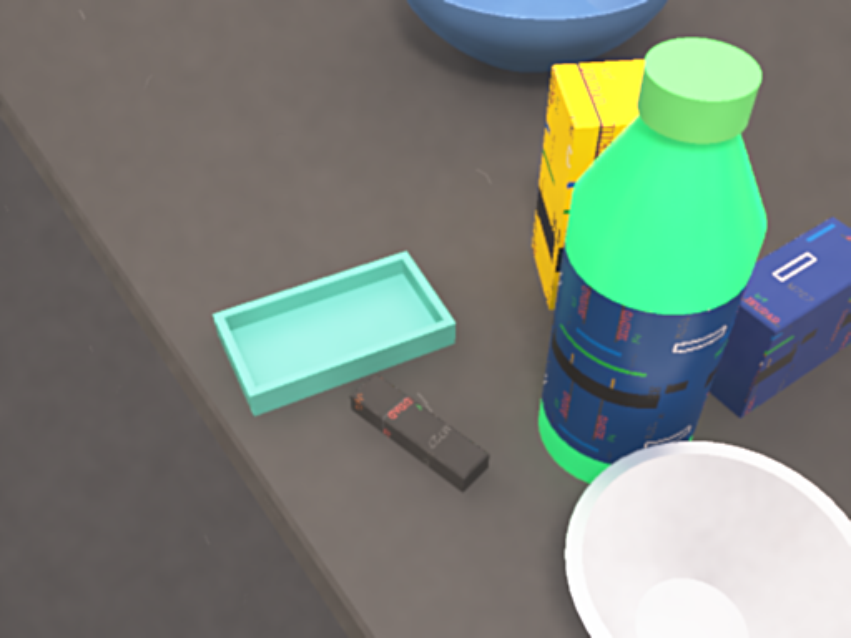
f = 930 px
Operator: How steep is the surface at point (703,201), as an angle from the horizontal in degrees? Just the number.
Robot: 63
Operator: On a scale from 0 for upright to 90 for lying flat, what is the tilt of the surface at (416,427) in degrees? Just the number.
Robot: 89
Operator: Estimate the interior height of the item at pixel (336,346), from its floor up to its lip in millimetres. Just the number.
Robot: 9
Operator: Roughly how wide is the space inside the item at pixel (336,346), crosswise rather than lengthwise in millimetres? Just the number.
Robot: 40
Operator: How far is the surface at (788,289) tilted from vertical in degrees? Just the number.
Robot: 90
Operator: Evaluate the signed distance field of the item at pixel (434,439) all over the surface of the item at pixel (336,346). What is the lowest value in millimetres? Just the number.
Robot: 8
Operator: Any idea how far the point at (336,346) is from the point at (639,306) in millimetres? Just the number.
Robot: 149
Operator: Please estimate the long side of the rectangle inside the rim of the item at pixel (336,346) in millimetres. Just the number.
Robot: 81
